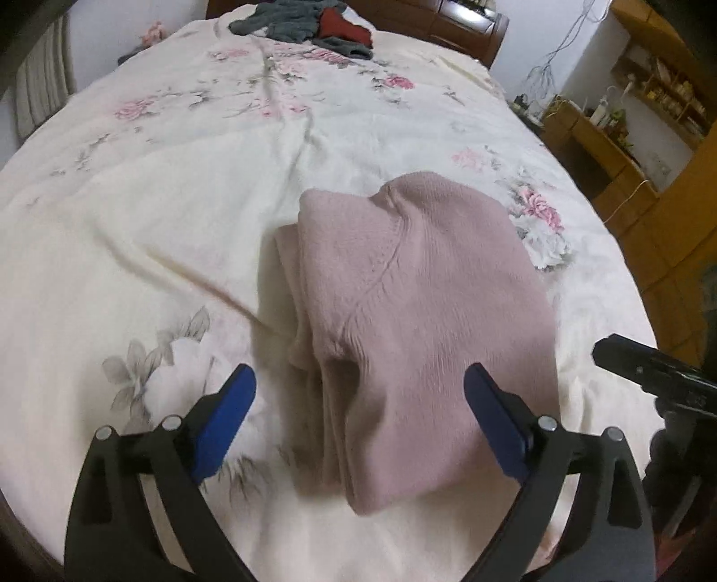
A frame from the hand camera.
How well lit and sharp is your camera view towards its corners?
The corners are darkened and the picture looks somewhat soft there.

Find the distance between pixel (237, 90) and the camera.
About 422 mm from the camera.

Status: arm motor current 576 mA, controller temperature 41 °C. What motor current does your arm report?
My arm reports a motor current of 576 mA.

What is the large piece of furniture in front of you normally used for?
It is a bed, normally used for sleeping or resting.

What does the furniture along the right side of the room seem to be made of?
Brown wood

